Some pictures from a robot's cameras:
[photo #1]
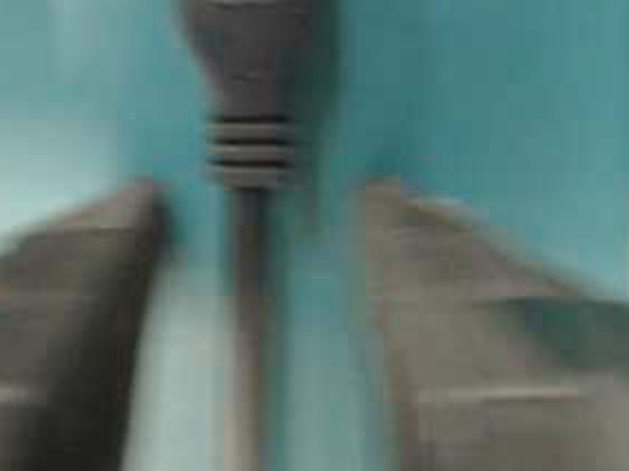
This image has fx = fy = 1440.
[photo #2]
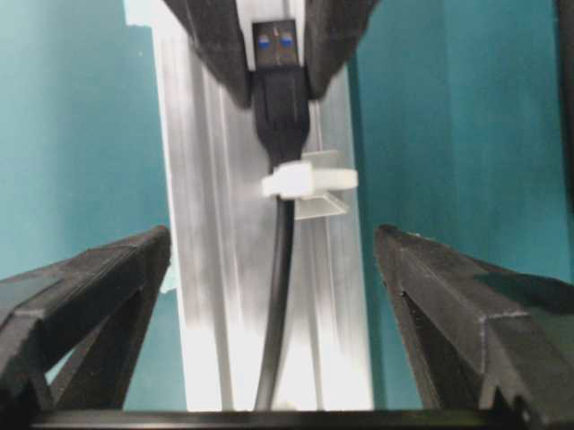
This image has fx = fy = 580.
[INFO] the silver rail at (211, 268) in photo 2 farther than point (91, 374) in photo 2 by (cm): 7.1
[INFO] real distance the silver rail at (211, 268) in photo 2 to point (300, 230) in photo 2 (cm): 3.2
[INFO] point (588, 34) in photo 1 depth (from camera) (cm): 15.9
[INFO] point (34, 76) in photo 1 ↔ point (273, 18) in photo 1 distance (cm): 3.0
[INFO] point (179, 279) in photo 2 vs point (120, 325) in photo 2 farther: point (179, 279) in photo 2
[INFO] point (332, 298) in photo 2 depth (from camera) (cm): 19.1
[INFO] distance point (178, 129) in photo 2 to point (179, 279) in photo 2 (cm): 4.8
